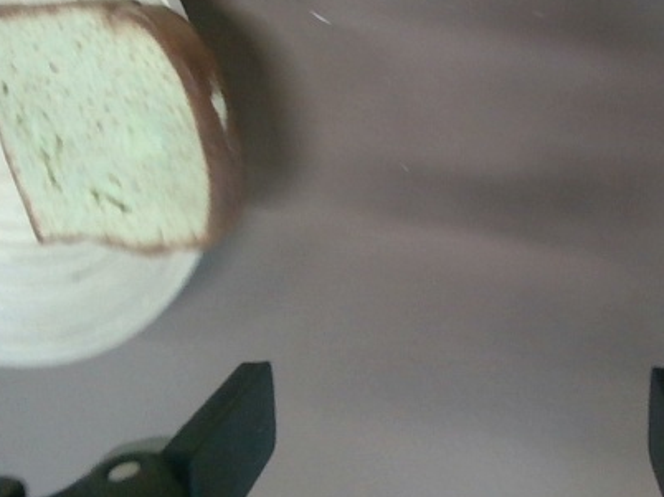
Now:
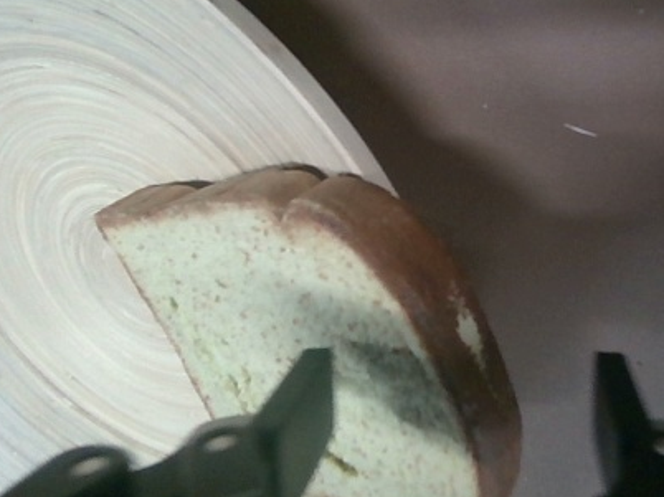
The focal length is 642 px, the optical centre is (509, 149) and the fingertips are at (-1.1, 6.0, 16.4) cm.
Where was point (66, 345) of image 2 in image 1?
out of view
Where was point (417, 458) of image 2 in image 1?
[175, 187]
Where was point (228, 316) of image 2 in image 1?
[54, 94]
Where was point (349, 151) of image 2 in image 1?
out of view
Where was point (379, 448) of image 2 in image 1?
[151, 185]
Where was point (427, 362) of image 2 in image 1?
[190, 115]
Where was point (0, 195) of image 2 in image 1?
out of view
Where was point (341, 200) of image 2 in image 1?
[153, 13]
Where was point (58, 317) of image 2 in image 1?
out of view
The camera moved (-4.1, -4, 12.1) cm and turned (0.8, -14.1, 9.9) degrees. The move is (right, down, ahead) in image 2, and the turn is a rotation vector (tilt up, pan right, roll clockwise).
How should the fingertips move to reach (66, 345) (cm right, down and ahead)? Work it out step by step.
In image 1: out of view, so can't triangulate
Estimated depth ≈ 27.5 cm
Right of the camera ≈ -19.2 cm
Down from the camera ≈ 8.5 cm
From the fingertips = (right, down, depth) − fingertips = (-19.2, 8.5, 27.5) − (-1.1, 6.0, 16.4) = (-18.1, 2.5, 11.1) cm
Is that point where the fingertips would close? no
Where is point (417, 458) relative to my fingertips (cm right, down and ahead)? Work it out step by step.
In image 1: (175, 187)
Lens distortion: small
With the camera's turn undone = (175, 187) rotated by (-0.8, 14.1, -9.9) degrees = (366, 231)
Disparity in y = 231 − 458 = -227 px
Pixels from centre = 231 − 149 = 82 px
Depth = (focal length × move down − pixels from centre × move ahead) ÷ disparity = (642 × (-4) − 82 × 12.1) ÷ (-227) = (-2568 − 992.2) ÷ (-227) = -3560.2 ÷ (-227) = 15.7 cm
Right of the camera = (x − centre x) × depth ÷ focal length = (417 − 509) × 15.7 ÷ 642 = -2.2 cm
Down from the camera = (y − centre y) × depth ÷ focal length = (458 − 149) × 15.7 ÷ 642 = 7.6 cm
From the fingertips = (right, down, depth) − fingertips = (-2.2, 7.6, 15.7) − (-1.1, 6.0, 16.4) = (-1.1, 1.6, -0.7) cm
Is that point where the fingertips would close? maybe
